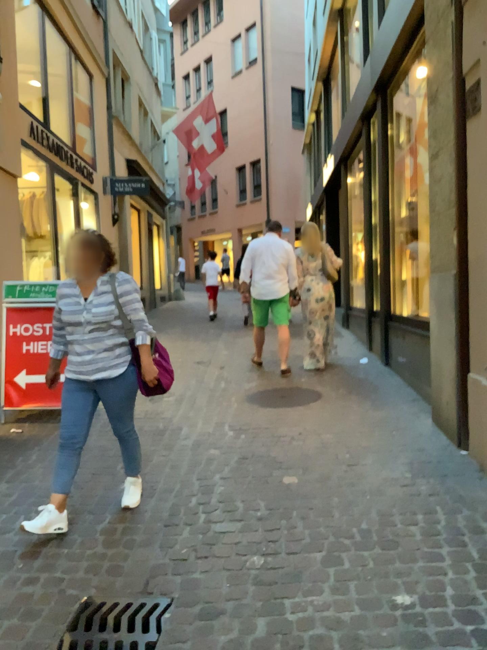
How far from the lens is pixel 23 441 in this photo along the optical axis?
13.5 ft

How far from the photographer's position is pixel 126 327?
285 cm

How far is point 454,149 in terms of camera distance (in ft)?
11.0

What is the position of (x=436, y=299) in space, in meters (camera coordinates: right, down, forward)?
(1.30, -0.12, 3.63)

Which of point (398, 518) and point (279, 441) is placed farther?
point (279, 441)

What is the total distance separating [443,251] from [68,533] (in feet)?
9.08

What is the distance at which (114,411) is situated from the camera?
2.99 m

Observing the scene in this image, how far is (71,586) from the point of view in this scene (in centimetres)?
233

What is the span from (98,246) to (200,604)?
68.8 inches

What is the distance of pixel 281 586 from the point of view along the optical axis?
222 centimetres

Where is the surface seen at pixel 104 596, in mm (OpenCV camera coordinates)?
(-579, 1164, 2268)

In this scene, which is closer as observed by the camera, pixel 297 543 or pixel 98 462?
pixel 297 543

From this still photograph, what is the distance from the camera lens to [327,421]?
4.38m

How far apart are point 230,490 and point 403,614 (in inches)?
53.5

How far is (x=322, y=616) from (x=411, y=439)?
2065mm

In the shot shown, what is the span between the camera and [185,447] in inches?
155

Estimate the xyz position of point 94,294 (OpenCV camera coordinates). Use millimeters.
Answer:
(-780, -122, 2848)

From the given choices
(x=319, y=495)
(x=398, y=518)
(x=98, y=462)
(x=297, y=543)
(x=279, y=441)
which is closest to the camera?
(x=297, y=543)

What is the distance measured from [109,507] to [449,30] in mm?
3393

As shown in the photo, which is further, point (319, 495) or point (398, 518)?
point (319, 495)

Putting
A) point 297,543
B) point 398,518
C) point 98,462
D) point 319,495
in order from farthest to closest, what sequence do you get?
1. point 98,462
2. point 319,495
3. point 398,518
4. point 297,543

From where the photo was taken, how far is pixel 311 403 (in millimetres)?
4914

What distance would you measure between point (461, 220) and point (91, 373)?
239 centimetres
